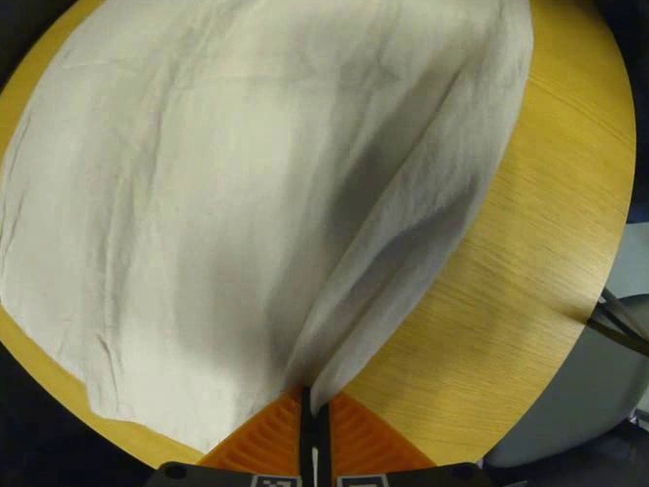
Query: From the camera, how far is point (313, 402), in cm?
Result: roughly 11.6 cm
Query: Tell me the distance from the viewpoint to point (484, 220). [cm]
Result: roughly 12.5 cm
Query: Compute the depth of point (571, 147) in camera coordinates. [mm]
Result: roughly 111 mm
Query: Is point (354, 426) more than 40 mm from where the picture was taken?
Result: yes
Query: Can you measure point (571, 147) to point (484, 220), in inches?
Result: roughly 2.8 in
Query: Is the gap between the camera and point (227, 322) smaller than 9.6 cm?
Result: no
